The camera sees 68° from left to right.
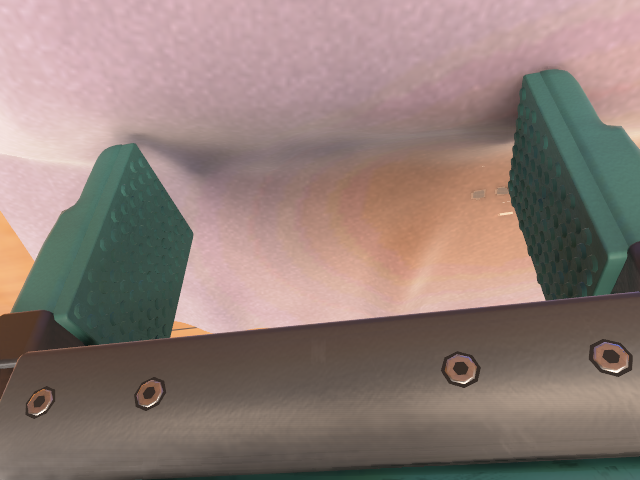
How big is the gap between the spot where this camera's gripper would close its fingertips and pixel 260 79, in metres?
0.032

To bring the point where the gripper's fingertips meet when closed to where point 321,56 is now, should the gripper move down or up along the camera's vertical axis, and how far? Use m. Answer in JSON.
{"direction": "up", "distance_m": 0.020}

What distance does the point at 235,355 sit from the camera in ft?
0.227

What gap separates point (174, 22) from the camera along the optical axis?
99 millimetres

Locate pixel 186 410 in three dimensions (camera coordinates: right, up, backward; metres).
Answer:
(-0.018, -0.023, -0.066)

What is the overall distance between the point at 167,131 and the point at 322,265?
0.102m

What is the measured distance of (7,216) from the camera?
18.2 cm

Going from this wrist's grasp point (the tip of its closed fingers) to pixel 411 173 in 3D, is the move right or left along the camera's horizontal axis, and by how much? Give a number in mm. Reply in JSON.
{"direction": "right", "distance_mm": 29}

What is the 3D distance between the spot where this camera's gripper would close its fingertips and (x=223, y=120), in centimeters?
3.1

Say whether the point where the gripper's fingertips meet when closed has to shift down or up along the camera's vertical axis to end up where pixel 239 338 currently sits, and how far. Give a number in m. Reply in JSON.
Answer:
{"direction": "down", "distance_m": 0.034}

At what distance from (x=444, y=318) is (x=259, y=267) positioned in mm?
150

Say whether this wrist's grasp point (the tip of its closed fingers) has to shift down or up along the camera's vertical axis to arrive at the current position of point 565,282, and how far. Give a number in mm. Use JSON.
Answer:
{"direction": "down", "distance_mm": 28}

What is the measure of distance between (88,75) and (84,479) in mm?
83

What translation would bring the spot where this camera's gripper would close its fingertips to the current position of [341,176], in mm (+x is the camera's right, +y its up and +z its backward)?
(5, 2, -38)

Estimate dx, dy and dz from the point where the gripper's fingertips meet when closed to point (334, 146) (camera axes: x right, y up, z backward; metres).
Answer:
(0.002, 0.009, -0.016)

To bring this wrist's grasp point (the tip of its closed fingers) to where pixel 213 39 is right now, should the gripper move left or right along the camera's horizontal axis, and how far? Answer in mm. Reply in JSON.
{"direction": "left", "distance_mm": 25}

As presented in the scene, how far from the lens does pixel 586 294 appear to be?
86 millimetres

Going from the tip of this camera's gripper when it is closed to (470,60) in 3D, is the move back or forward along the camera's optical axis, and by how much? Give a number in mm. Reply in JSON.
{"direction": "back", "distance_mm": 24}

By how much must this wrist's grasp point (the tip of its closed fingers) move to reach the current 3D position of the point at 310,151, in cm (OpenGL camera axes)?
(-0.6, 0.8, -2.0)

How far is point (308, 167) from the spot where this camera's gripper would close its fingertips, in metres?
0.034
